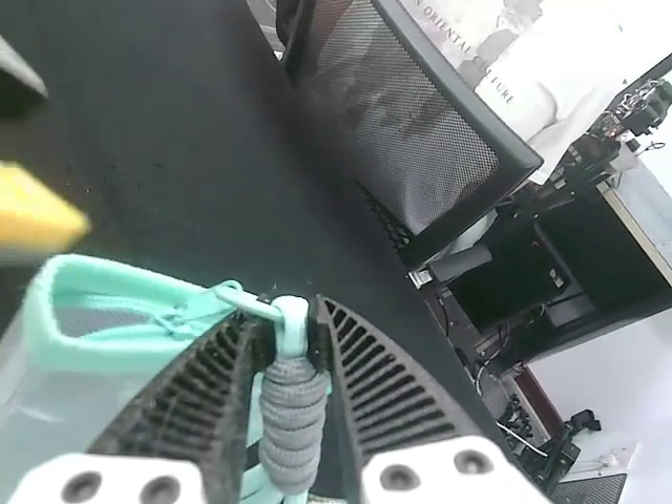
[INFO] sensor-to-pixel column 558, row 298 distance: 1.46 m
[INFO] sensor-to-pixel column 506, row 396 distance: 1.51 m
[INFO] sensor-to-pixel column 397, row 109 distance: 0.70 m
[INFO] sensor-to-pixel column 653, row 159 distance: 1.36 m
